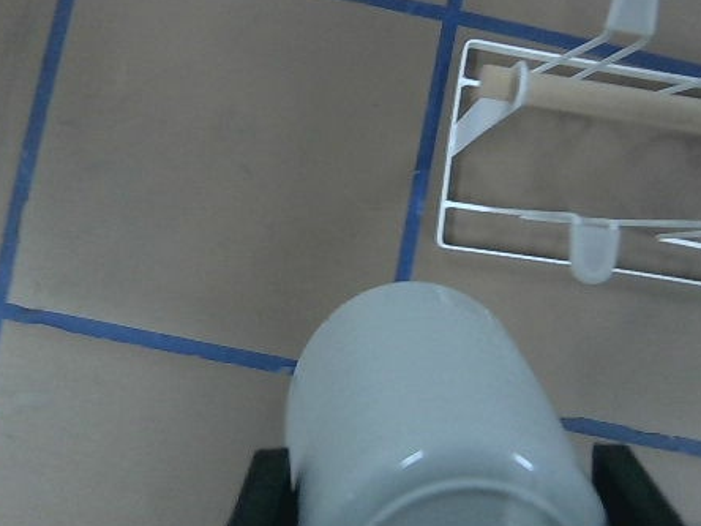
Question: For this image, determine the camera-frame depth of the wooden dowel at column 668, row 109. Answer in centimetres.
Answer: 28.4 centimetres

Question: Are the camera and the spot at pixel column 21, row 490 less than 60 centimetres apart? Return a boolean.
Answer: true

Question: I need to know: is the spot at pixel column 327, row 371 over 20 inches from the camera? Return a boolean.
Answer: false

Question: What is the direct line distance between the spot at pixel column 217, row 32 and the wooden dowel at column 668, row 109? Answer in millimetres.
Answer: 282 millimetres

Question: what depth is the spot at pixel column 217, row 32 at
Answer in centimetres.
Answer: 45.4 centimetres

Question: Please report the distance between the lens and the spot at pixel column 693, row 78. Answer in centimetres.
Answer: 45.4 centimetres

